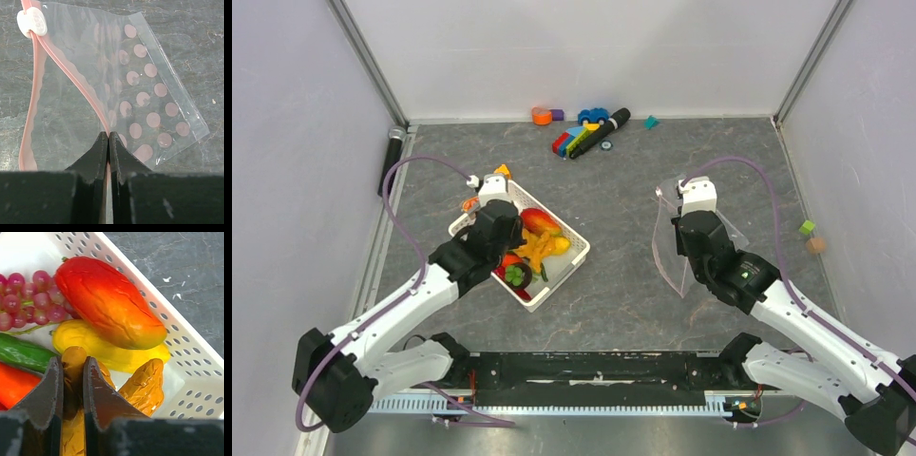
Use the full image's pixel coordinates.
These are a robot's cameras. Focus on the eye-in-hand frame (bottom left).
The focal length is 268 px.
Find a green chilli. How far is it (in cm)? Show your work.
Pixel: (17, 352)
Edge pixels: (7, 363), (16, 338)
Size in pixels = √((16 - 7)² + (363 - 338)²) = 27 px
Physical size ≈ 2.5 cm
Distance = focal length · physical size / size in pixels = 268 · 2.5 / 27 = 24.8 cm
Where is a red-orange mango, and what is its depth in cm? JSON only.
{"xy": [108, 301], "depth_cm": 22.1}
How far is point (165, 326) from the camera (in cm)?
24.5
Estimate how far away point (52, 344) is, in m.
0.293
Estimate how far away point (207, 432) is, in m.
0.032
